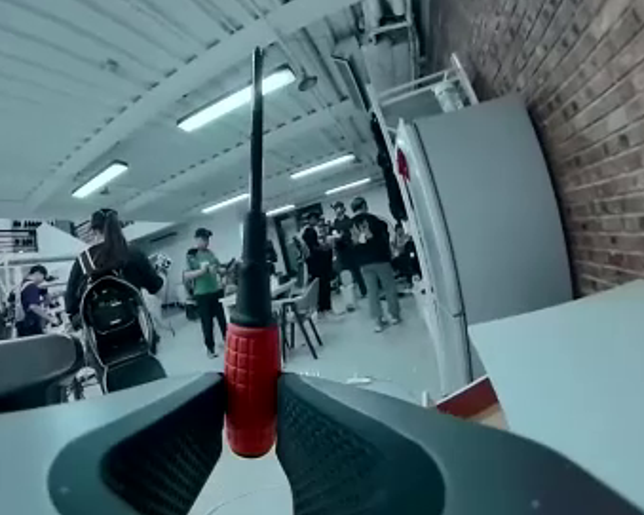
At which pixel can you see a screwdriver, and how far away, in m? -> (251, 386), 0.1 meters
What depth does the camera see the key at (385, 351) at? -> no key in view
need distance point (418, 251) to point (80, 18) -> approx. 2.7 meters
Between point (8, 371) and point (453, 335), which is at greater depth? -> point (453, 335)
